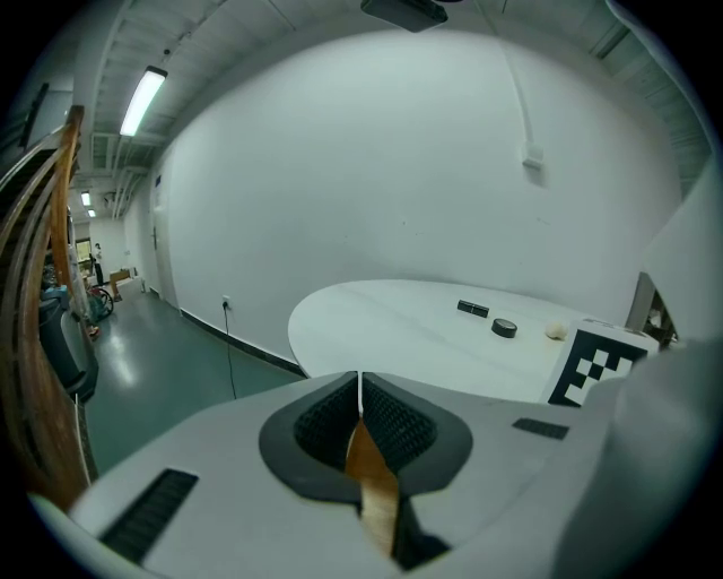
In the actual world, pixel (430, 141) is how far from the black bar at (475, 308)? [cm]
65.6
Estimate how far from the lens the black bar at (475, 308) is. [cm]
35.1
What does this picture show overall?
A gripper with dark jaws points toward a rounded white table holding a few small objects, beside a plain white wall and a hallway with a green floor.
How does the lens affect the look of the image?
It gives a wide fisheye view with curved lines and dark corners.
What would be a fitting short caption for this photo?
Gripper facing a white table
